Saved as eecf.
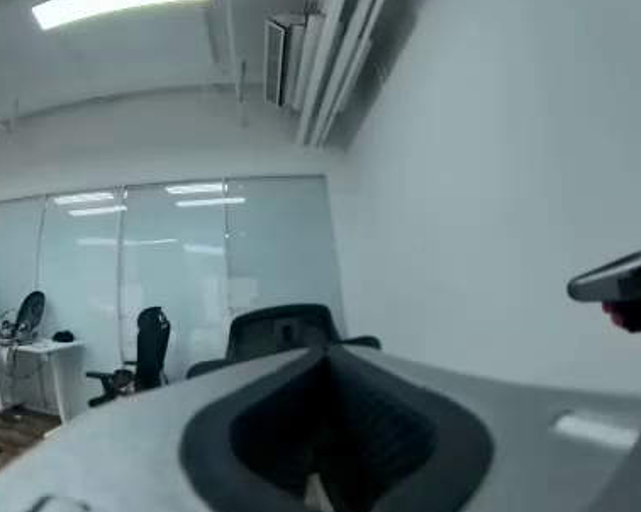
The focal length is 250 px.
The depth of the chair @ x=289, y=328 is 0.69 m.
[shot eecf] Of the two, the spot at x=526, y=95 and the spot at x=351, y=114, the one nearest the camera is the spot at x=526, y=95.
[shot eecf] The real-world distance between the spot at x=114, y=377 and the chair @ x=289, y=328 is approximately 2.01 m.
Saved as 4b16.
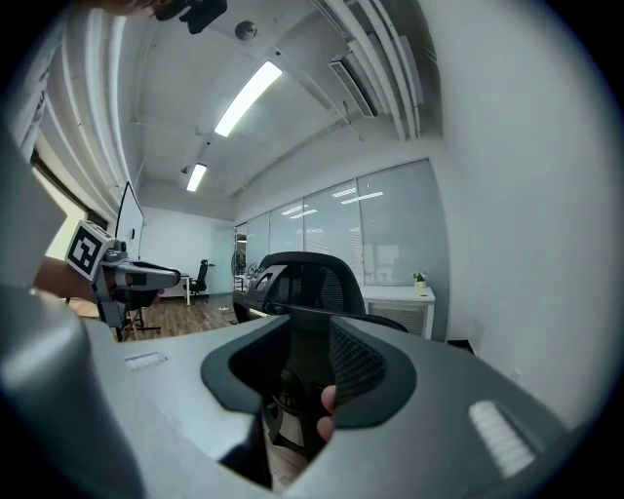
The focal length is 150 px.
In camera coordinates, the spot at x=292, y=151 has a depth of 3.09 m.
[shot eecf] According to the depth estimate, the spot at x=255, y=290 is 2.43 m from the camera.
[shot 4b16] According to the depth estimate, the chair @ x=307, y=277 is 0.37 m from the camera.
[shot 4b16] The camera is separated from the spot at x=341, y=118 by 2.01 m.
